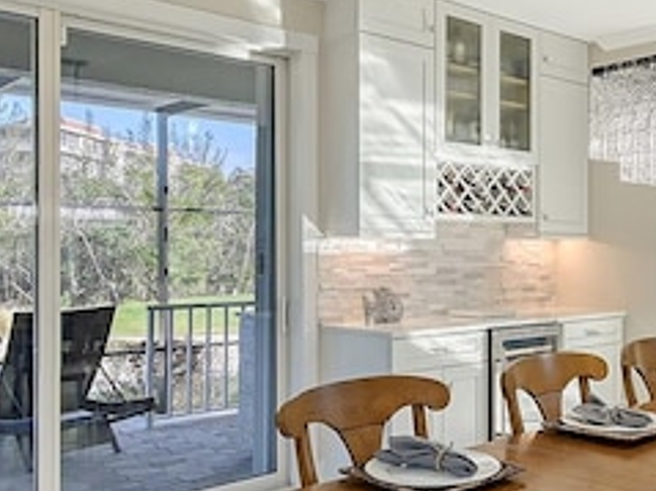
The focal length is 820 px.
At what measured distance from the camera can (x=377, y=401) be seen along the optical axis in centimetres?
235

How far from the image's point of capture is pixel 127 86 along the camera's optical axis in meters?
4.08

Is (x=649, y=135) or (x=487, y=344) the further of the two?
(x=487, y=344)

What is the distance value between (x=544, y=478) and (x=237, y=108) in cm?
288

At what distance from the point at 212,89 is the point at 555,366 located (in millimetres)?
2365

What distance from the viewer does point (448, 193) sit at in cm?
462

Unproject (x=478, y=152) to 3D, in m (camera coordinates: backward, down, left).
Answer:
(-4.66, -0.54, -0.88)

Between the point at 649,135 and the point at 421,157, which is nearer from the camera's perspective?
the point at 649,135

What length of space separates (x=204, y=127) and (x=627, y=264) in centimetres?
270

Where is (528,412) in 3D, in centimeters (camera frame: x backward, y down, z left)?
(-444, 93, -112)

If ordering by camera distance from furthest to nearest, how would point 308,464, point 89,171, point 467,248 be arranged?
point 467,248, point 89,171, point 308,464

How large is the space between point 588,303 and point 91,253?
3061 millimetres

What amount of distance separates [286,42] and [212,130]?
1.93 ft

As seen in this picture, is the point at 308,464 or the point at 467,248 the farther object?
the point at 467,248

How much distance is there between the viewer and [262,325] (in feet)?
14.6

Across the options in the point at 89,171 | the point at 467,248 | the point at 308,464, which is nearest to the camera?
the point at 308,464

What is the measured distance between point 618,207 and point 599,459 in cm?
328

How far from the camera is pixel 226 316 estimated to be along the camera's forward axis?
14.2 feet

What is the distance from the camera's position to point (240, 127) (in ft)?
14.4

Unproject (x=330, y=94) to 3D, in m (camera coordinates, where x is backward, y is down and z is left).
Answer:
(-4.36, -0.79, -0.04)

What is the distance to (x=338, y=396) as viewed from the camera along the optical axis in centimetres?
231

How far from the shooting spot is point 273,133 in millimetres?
4478

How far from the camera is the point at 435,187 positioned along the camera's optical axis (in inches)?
176
